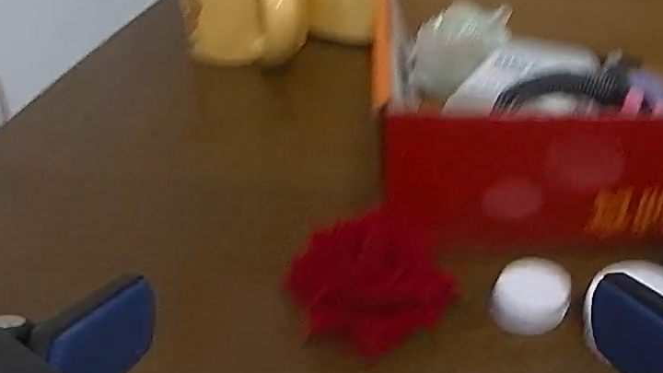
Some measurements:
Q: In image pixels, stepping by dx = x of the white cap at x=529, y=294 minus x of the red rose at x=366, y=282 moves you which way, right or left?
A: right
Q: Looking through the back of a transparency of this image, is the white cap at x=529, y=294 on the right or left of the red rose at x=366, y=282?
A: left
